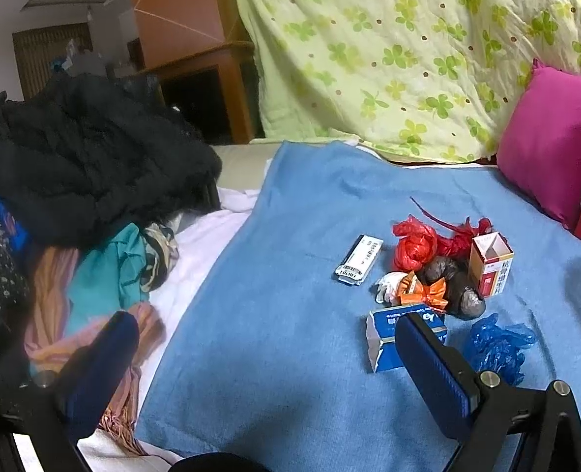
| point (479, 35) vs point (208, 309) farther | point (479, 35) |
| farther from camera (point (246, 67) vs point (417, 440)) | point (246, 67) |
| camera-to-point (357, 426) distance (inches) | 10.5 |
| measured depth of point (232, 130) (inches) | 42.0 |
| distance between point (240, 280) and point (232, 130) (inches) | 29.5 |
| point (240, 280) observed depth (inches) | 19.8 |
